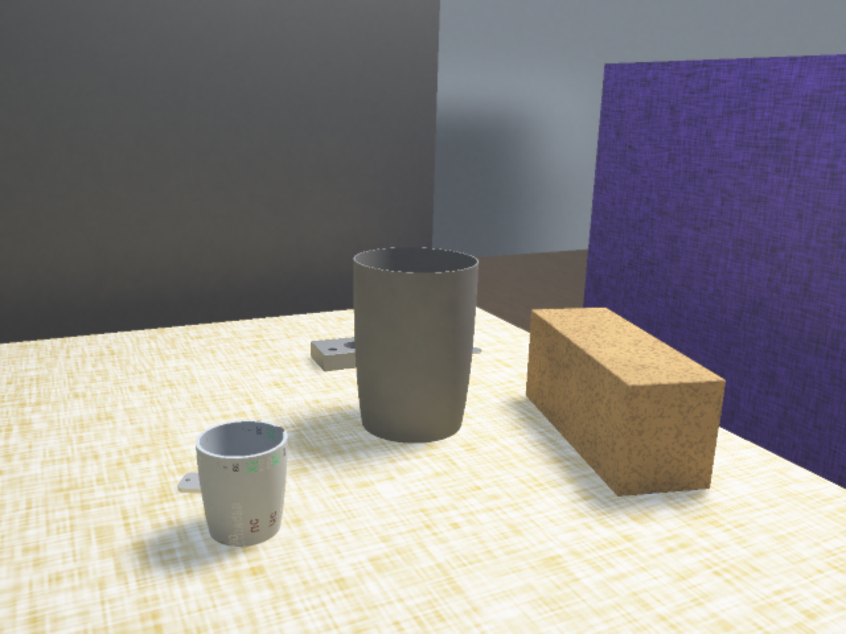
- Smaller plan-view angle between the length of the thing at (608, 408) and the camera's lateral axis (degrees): 78
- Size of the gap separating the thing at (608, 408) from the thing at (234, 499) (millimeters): 250
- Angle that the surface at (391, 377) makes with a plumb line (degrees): 4
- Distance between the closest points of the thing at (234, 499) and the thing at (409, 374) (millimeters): 137
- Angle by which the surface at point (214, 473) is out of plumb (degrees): 2
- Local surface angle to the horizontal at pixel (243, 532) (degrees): 82
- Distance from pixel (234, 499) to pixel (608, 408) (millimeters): 291
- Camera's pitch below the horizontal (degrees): 16
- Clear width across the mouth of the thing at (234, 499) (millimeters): 56
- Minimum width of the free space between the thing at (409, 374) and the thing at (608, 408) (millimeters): 75
